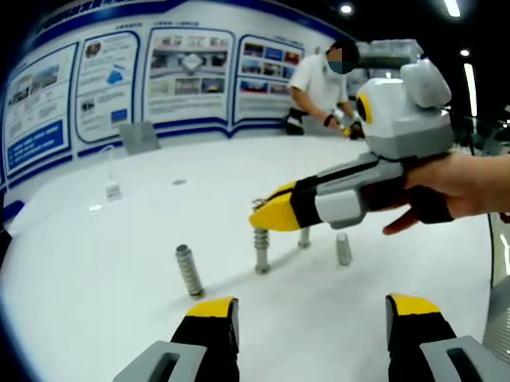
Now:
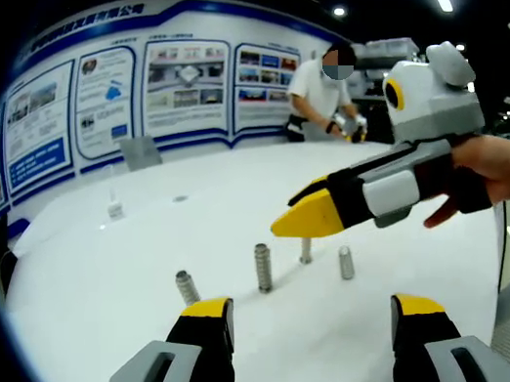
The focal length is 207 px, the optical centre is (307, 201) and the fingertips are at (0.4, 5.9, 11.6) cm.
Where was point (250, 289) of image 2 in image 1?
[248, 269]
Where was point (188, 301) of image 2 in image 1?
[186, 278]
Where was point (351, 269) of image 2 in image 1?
[348, 255]
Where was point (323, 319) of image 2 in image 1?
[320, 303]
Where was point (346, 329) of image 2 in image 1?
[342, 315]
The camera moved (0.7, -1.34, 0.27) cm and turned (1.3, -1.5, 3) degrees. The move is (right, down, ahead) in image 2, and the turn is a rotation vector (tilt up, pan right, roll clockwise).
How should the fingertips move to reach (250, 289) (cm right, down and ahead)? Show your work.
In image 1: (248, 269)
Lens distortion: too large to triangulate
Depth ≈ 20.8 cm
Right of the camera ≈ -6.3 cm
Down from the camera ≈ 9.8 cm
Offset = (right, down, depth) − fingertips = (-6.3, 9.8, 20.8) − (0.4, 5.9, 11.6) = (-6.7, 3.9, 9.2) cm
Between the fingers? no
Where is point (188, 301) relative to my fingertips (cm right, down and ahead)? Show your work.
In image 1: (186, 278)
Lens distortion: too large to triangulate
Depth ≈ 14.7 cm
Right of the camera ≈ -10.7 cm
Down from the camera ≈ 9.0 cm
Offset = (right, down, depth) − fingertips = (-10.7, 9.0, 14.7) − (0.4, 5.9, 11.6) = (-11.1, 3.1, 3.1) cm
Between the fingers? no
